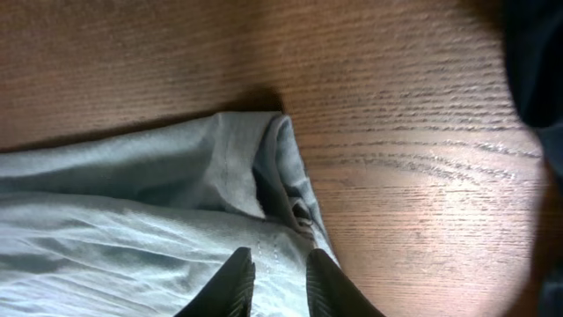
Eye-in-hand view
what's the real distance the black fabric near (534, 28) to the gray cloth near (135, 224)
17 cm
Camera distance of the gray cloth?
15 cm
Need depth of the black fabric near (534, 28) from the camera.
6 cm
